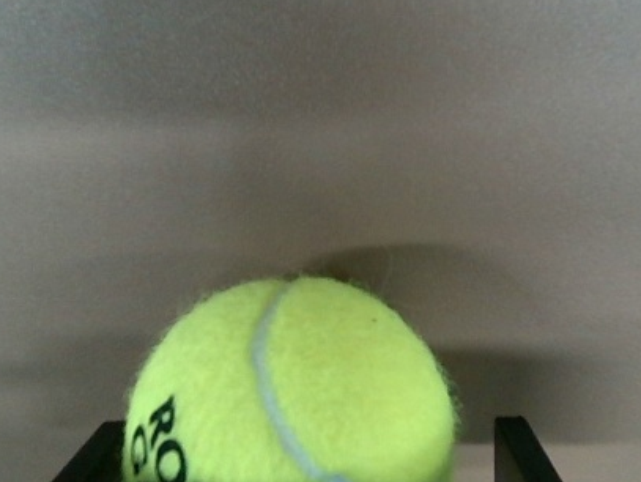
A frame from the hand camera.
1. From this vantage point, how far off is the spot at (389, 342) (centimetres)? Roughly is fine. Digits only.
12
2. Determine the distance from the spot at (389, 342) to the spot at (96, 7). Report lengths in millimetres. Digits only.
92
